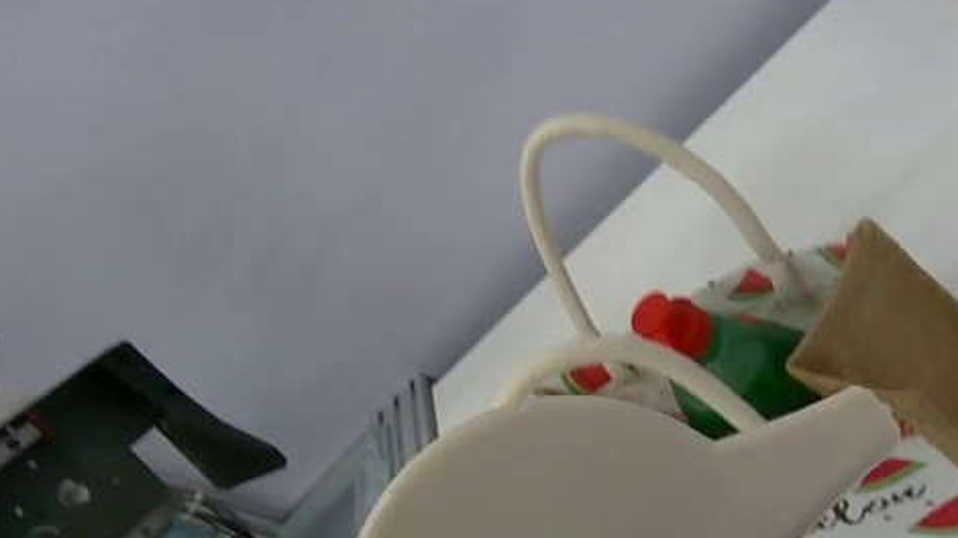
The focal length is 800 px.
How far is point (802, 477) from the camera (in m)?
0.09
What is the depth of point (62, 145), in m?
0.64
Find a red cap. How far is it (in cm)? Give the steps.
Location: (673, 323)
Opposite edges: (636, 306), (709, 336)
Span in the image = √((709 − 636)² + (336 − 306)²) = 79 px
Actual span ≈ 3.5 cm
Depth = focal length × actual span / span in the image = 800 × 3.5 / 79 = 35.4 cm
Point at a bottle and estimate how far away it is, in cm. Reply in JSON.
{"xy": [747, 353], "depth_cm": 37.4}
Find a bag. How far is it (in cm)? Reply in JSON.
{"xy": [954, 520], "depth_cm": 35.4}
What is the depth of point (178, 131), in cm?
65.1
